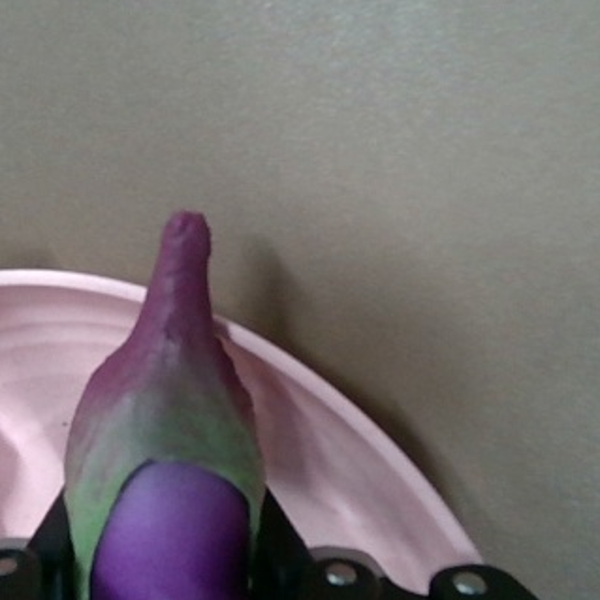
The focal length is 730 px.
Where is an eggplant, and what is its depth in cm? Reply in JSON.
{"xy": [162, 454], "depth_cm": 11.6}
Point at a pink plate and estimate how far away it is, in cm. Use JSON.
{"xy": [4, 348], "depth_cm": 16.6}
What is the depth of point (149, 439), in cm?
11.7
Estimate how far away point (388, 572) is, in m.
0.147
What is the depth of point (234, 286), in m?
0.160
